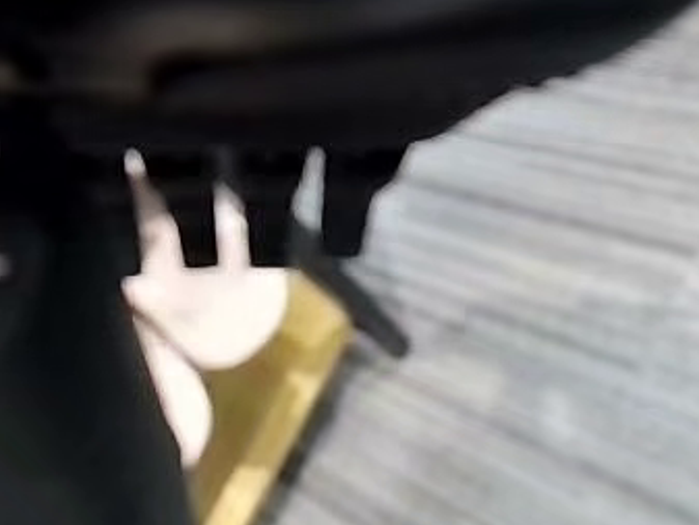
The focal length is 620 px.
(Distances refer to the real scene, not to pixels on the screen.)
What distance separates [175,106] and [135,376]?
0.140 ft

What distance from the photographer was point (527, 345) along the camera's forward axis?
0.619 meters

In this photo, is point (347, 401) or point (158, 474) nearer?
point (158, 474)

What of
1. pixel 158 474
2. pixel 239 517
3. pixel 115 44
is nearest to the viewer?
pixel 115 44

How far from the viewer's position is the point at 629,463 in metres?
0.557

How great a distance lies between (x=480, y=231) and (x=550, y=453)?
22.9 centimetres

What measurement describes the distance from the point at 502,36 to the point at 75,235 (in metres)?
0.052

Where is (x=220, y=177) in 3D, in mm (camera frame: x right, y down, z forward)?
(-22, -15, 104)

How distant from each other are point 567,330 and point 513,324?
47 millimetres

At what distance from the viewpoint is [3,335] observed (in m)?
0.065

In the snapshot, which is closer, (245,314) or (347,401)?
(245,314)

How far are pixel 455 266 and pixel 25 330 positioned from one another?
62.3cm

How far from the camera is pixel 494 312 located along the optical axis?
2.104 feet

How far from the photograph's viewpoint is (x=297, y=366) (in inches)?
23.11

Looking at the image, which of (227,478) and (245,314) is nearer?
(245,314)

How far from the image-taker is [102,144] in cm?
6.9

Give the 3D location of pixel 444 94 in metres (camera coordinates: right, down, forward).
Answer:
(0.010, -0.017, 0.066)

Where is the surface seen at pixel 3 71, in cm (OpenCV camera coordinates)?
(-3.3, -1.8, 5.6)

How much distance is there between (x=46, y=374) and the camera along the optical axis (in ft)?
0.232

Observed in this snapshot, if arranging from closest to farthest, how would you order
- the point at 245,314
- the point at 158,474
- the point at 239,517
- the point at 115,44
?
1. the point at 115,44
2. the point at 158,474
3. the point at 245,314
4. the point at 239,517

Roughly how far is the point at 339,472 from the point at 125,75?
629 mm

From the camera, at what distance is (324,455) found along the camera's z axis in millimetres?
654

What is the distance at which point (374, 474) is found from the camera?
24.68 inches
